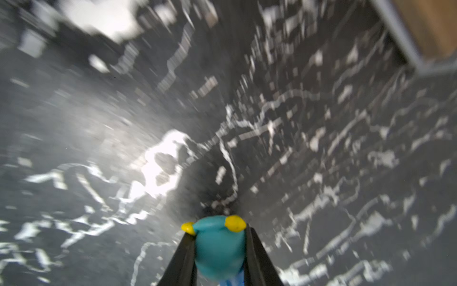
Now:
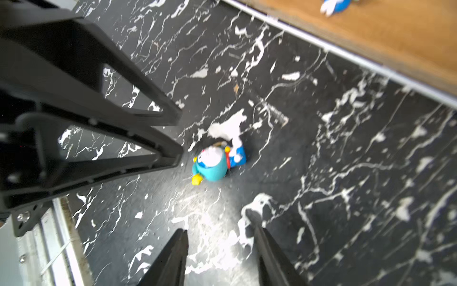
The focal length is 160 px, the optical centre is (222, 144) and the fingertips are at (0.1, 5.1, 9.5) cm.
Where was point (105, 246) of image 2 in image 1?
out of view
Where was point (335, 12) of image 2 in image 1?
out of view
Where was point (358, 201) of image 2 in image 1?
[281, 134]
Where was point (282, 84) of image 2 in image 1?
out of view
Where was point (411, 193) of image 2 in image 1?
[325, 124]
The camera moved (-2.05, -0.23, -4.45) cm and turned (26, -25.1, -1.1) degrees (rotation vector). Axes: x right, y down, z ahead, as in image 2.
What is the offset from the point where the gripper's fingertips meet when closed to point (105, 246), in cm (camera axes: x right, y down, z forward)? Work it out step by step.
Match in image 1: out of view, so can't triangulate
Depth: about 18.1 cm
Right of the camera: about -13.2 cm
Down from the camera: about 10.7 cm
Offset = (right, down, depth) - fingertips = (-13.2, 10.7, 18.1) - (0.1, 5.1, 9.5) = (-13.3, 5.6, 8.6) cm
Would closing now pinch that exact spot? no
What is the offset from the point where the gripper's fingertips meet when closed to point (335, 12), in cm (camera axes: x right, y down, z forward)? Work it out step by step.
Match in image 1: out of view, so can't triangulate
Depth: about 13.7 cm
Right of the camera: about 9.7 cm
Down from the camera: about -10.5 cm
Offset = (right, down, depth) - fingertips = (9.7, -10.5, 13.7) - (0.1, 5.1, 9.5) = (9.6, -15.6, 4.2) cm
Would closing now pinch that exact spot? no
